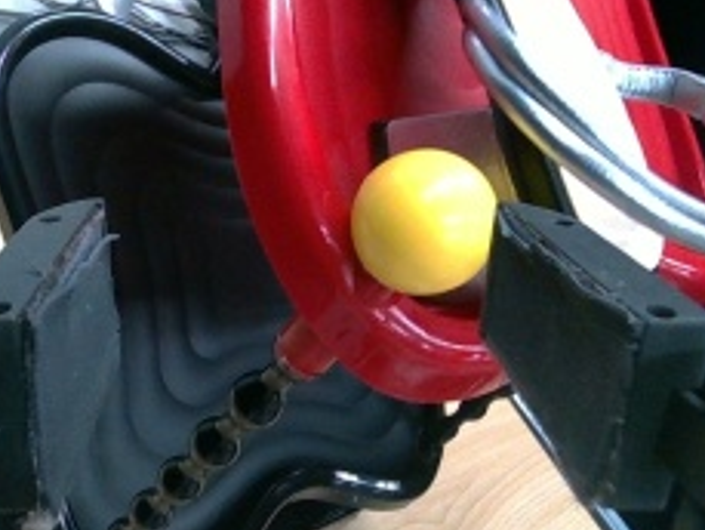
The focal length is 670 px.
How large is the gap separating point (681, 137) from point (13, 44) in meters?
0.331

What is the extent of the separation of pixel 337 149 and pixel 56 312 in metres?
0.107

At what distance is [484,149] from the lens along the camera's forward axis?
0.162 m

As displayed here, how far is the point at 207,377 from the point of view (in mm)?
357

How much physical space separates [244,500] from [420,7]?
0.257 m

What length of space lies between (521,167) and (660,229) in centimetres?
3.4

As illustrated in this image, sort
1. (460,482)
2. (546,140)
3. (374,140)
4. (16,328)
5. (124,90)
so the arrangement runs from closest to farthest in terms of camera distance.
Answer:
(16,328)
(546,140)
(374,140)
(124,90)
(460,482)

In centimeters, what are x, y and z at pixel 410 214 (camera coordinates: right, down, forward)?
(1.2, -1.1, 14.1)

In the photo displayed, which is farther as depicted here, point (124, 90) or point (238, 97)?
point (124, 90)

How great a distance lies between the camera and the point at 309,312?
0.160 meters

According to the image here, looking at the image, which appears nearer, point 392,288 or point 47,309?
point 47,309

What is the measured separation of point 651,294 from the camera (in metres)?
0.082

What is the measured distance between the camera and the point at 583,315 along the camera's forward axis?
8.5 cm

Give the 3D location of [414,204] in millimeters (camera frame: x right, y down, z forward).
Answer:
(12, -12, 141)

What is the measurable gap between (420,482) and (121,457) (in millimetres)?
193

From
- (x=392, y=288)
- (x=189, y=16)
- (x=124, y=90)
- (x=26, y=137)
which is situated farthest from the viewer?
(x=189, y=16)

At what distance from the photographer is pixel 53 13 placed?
32.1 cm

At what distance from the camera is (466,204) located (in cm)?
14.2

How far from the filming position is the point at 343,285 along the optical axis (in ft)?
0.513

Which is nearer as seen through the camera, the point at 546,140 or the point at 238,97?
the point at 546,140

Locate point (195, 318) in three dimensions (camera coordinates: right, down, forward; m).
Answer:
(-0.087, 0.030, 0.360)

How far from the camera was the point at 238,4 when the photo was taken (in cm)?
16.2
